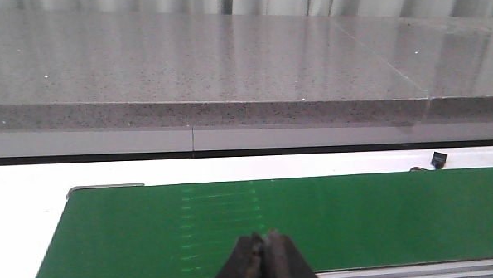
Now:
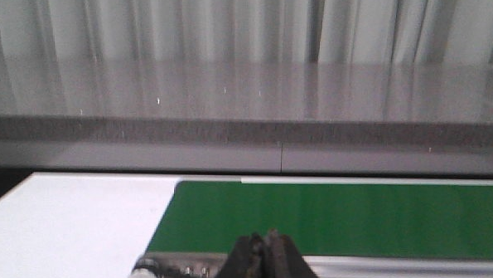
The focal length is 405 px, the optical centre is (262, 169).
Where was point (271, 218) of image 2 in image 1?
[176, 232]
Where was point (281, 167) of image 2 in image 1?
[193, 149]
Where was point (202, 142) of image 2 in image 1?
[102, 126]
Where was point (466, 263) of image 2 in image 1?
[364, 272]
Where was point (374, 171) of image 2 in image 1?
[288, 147]
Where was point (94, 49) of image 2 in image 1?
out of view
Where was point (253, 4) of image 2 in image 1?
out of view
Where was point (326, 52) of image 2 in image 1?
[240, 3]
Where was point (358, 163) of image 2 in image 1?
[272, 141]
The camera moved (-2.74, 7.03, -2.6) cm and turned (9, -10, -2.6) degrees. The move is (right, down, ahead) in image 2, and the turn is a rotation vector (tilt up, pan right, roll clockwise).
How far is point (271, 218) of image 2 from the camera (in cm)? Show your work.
Same point in image 1: (176, 232)
Lens distortion: small
Without the rotation = (176, 232) rotated by (-9, 10, 2.6) degrees = (242, 295)
Parallax in y = 295 - 218 = 77 px
Pixels from centre = 295 - 169 = 126 px
Depth = (focal length · move down - pixels from centre · move ahead) / parallax = (405 · 7.03 - 126 · (-2.6)) / 77 = (2847.15 - (-327.6)) / 77 = 3174.75 / 77 = 41.2 cm
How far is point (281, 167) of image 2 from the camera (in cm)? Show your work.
Same point in image 1: (193, 149)
Lens distortion: small
Without the rotation = (193, 149) rotated by (-9, 10, 2.6) degrees = (264, 211)
Parallax in y = 211 - 167 = 44 px
Pixels from centre = 211 - 169 = 42 px
Depth = (focal length · move down - pixels from centre · move ahead) / parallax = (405 · 7.03 - 42 · (-2.6)) / 44 = (2847.15 - (-109.2)) / 44 = 2956.35 / 44 = 67.2 cm
